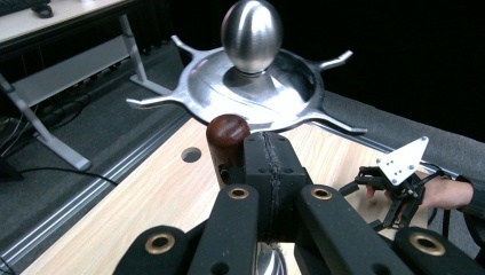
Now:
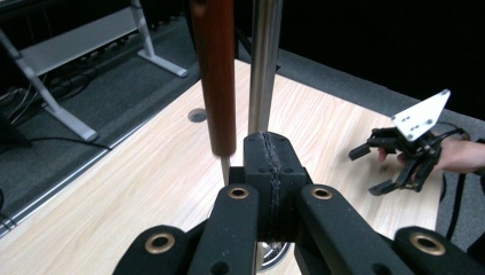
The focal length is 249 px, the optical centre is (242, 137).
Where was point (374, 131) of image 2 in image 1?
[361, 169]
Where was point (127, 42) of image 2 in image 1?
[119, 68]
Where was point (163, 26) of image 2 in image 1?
[154, 50]
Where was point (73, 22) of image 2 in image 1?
[66, 52]
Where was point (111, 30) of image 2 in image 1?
[103, 58]
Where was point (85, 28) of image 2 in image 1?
[77, 57]
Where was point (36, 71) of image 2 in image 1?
[28, 103]
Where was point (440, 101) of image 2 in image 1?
[420, 147]
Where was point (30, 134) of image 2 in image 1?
[21, 165]
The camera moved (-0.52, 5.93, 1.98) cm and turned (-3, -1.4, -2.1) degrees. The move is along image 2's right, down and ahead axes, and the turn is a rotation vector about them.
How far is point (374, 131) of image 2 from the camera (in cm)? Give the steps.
Same point in image 1: (361, 169)
Lens distortion: small
With the camera's turn undone = (361, 169) rotated by (3, 1.4, 2.1) degrees = (367, 161)
Shift in y = 161 − 131 = 30 px
Pixels from centre = 161 − 137 = 24 px
Depth = (focal length × move down − pixels from centre × move ahead) ÷ shift = (249 × 5.93 − 24 × 1.98) ÷ 30 = (1476.57 − 47.52) ÷ 30 = 1429.05 ÷ 30 = 47.6 cm
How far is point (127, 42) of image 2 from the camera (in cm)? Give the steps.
Same point in image 1: (119, 68)
Lens distortion: small
With the camera's turn undone = (119, 68) rotated by (3, 1.4, 2.1) degrees = (127, 50)
Shift in y = 50 − 42 = 8 px, too small to triangulate
Depth ≈ 215.3 cm
